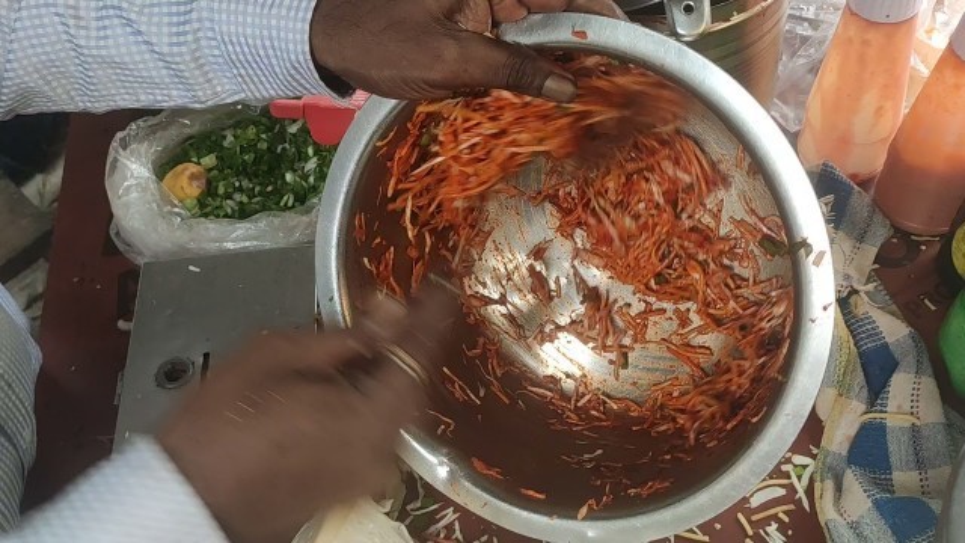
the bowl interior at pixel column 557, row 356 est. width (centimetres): 28.3
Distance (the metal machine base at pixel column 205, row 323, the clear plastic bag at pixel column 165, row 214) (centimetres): 9.8
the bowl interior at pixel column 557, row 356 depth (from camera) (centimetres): 87.8
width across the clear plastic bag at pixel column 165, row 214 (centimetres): 16.2
